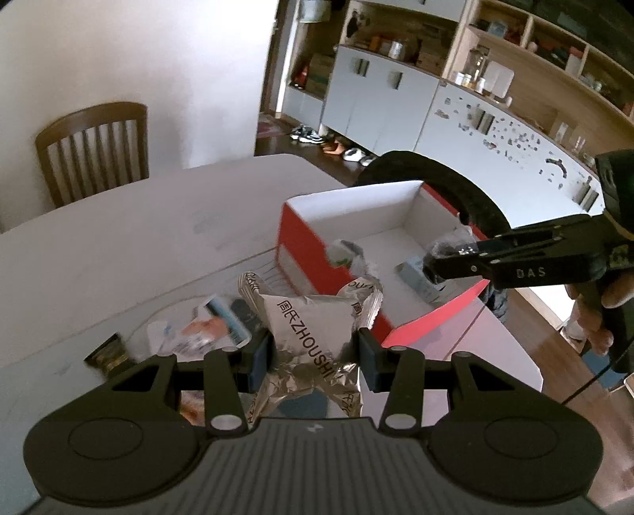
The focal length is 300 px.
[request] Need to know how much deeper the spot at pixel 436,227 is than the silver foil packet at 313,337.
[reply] 35.5 centimeters
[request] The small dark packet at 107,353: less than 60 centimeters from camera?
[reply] yep
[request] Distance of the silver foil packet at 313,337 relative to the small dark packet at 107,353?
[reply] 25.1 centimeters
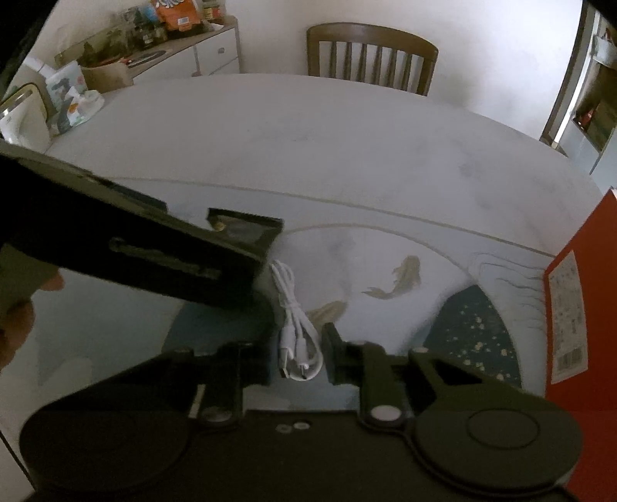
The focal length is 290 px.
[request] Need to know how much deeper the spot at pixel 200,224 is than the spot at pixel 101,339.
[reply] 5.7 centimeters
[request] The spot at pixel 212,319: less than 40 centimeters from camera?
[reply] yep
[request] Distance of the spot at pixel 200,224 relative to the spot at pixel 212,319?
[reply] 8.6 centimeters
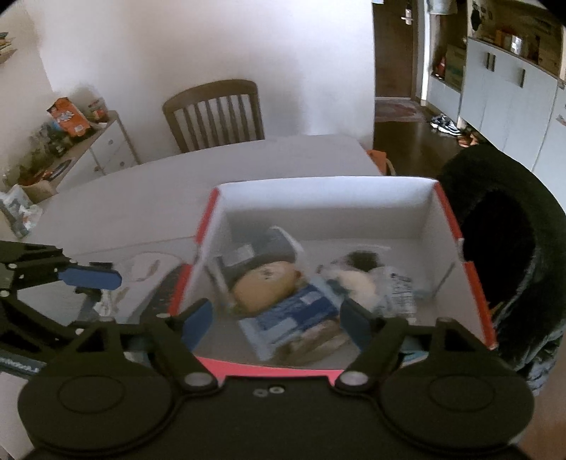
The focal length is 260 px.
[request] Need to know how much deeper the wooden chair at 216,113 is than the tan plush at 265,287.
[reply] 86.7 centimeters
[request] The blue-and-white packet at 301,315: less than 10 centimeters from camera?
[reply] nope
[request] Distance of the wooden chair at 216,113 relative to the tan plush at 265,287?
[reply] 112.4 centimeters
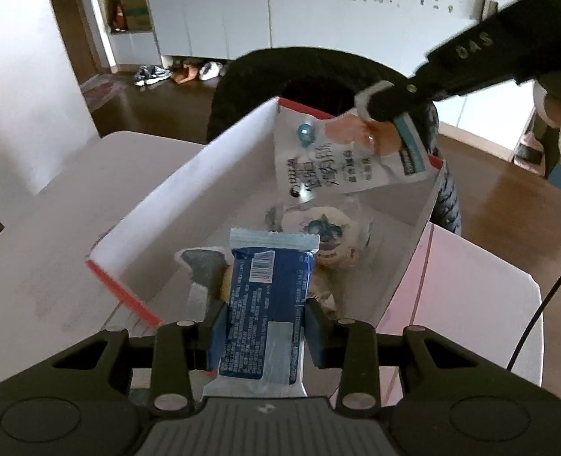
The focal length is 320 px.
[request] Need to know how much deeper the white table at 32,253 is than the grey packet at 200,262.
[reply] 7.9 centimeters
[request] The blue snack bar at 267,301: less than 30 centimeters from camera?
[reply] yep
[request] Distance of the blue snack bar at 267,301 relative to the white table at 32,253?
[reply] 40.0 centimeters
